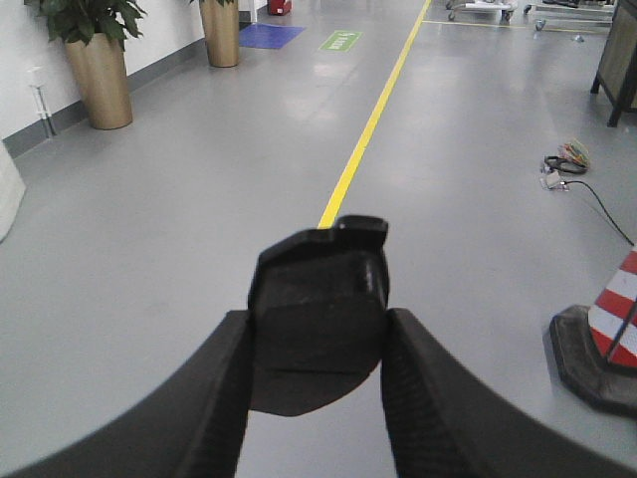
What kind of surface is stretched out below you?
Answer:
A smooth grey indoor floor
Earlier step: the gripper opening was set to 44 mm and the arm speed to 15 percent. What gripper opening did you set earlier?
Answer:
I set the gripper opening to 44 mm.
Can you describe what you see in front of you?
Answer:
I see a smooth grey floor with a yellow line running away into the distance, and tall planters with leafy plants along the left side. A dark, shiny object sits between two dark gripper fingers close to the camera. On the right there is a black base with a red and white striped piece, and a cable lies on the floor behind it.
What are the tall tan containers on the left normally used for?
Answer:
They are normally used for holding plants.
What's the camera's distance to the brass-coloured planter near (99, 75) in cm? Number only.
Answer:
269
